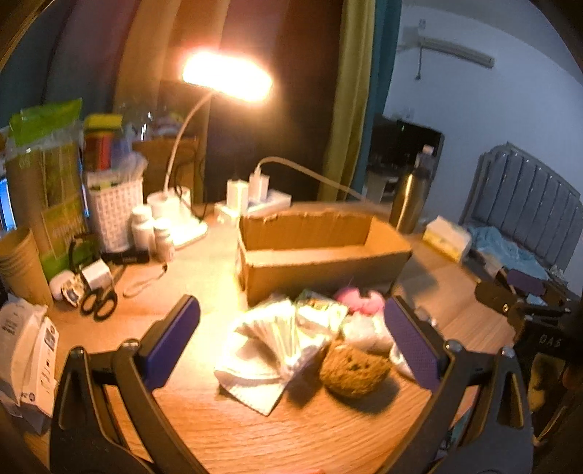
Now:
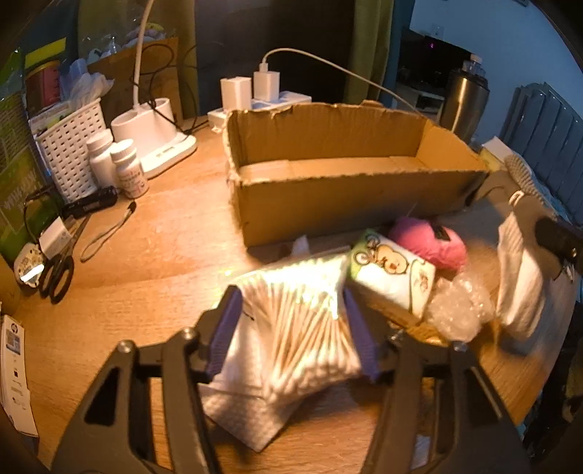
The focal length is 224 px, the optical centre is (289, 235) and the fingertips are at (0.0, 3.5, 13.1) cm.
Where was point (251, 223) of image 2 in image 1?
[254, 287]
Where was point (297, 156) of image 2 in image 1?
[278, 246]
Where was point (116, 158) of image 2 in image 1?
[156, 232]
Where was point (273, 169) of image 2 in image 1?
[262, 256]
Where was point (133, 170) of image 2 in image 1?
[168, 243]
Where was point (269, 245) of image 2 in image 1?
[261, 301]
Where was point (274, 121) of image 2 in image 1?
[265, 225]
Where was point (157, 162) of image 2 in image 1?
[182, 240]
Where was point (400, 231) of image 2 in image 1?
[339, 294]
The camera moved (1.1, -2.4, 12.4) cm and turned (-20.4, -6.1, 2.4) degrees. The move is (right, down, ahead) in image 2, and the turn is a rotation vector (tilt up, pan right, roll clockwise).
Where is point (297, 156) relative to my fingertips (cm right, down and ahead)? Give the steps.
Match in image 1: (278, 246)
Lens distortion: small
Corrected for the turn = (278, 246) rotated by (20.4, 6.1, -2.4) degrees = (301, 164)
Disparity in y = 164 − 156 = 8 px, too small to triangulate
Estimated depth ≈ 24.2 cm
Right of the camera ≈ 0.8 cm
Down from the camera ≈ -9.0 cm
From the fingertips = (right, down, depth) − fingertips = (0.8, -9.0, 24.2) − (0.0, 3.5, 13.1) = (0.8, -12.5, 11.1) cm
Between the fingers? no
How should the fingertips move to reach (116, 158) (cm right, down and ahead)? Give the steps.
Match in image 1: (156, 232)
Lens distortion: too large to triangulate
Estimated depth ≈ 16.4 cm
Right of the camera ≈ -17.5 cm
Down from the camera ≈ -7.7 cm
From the fingertips = (right, down, depth) − fingertips = (-17.5, -7.7, 16.4) − (0.0, 3.5, 13.1) = (-17.5, -11.2, 3.3) cm
Between the fingers? no
